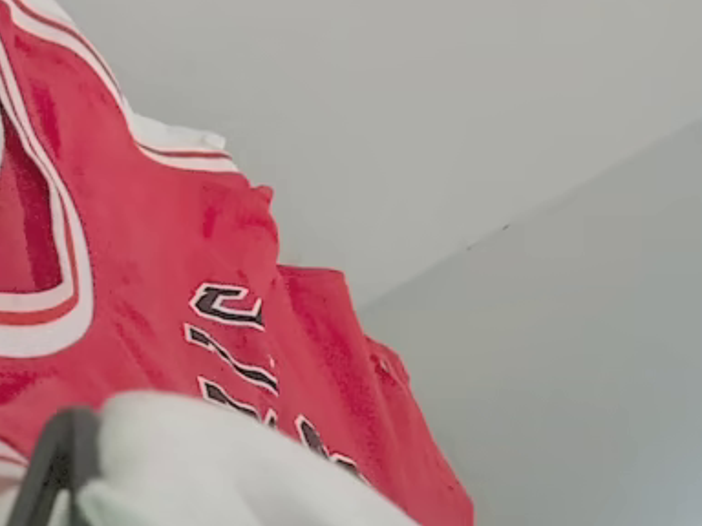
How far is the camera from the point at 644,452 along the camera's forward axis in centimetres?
127.2

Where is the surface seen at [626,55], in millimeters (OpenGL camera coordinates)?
(204, 160, -776)

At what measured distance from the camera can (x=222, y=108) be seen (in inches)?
27.26

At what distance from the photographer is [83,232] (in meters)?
0.27

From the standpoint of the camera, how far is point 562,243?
93.4cm

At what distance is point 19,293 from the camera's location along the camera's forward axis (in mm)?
235

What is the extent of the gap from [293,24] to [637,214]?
1.376 ft

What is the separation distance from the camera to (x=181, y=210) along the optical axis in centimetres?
39.0

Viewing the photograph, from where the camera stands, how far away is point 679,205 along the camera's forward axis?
932 mm

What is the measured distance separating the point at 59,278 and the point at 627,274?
820mm

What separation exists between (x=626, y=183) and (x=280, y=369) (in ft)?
1.86

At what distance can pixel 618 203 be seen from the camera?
0.91 meters

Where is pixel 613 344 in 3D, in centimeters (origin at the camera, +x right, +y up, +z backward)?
(27.3, -8.9, -107.3)

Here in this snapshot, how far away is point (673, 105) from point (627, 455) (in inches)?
23.14

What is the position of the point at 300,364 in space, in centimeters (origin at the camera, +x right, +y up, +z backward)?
(-2.4, -4.8, -43.7)

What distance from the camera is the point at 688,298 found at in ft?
3.42
